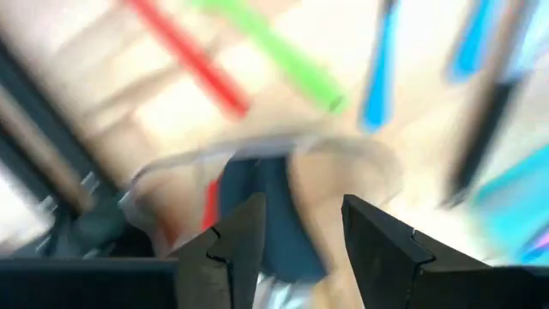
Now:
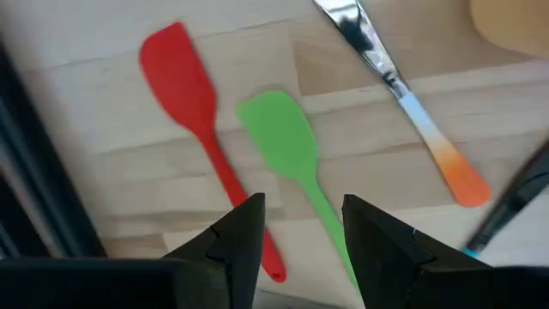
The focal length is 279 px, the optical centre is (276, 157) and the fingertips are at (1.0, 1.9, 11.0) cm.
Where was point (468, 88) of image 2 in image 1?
out of view
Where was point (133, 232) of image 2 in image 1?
[109, 120]
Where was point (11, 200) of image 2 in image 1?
out of view
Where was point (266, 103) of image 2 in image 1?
out of view
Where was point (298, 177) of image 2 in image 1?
[220, 9]
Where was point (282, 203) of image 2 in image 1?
[216, 31]
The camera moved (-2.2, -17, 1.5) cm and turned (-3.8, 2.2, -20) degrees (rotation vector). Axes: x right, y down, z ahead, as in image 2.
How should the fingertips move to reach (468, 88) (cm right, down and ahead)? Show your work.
Same point in image 1: out of view, so can't triangulate
Depth ≈ 17.3 cm
Right of the camera ≈ 12.1 cm
Down from the camera ≈ -4.3 cm
From the fingertips = (right, down, depth) - fingertips = (12.1, -4.3, 17.3) - (1.0, 1.9, 11.0) = (11.1, -6.2, 6.3) cm
If I closed now, would that point be between the fingertips? no
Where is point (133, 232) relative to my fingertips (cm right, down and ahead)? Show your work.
Same point in image 1: (109, 120)
Lens distortion: small
Without the rotation = (109, 120) rotated by (3.8, -2.2, 20) degrees = (118, 41)
Shift in y = 41 - 232 = -191 px
Pixels from centre = 41 - 157 = -116 px
Depth = (focal length * move down - pixels from centre * move ahead) / shift = (279 * (-17) - (-116) * 1.5) / (-191) = (-4743 - (-174)) / (-191) = -4569 / (-191) = 23.9 cm
Right of the camera ≈ -12.4 cm
Down from the camera ≈ 6.5 cm
From the fingertips = (right, down, depth) - fingertips = (-12.4, 6.5, 23.9) - (1.0, 1.9, 11.0) = (-13.4, 4.6, 12.9) cm
If I closed now, would that point be between the fingertips? no
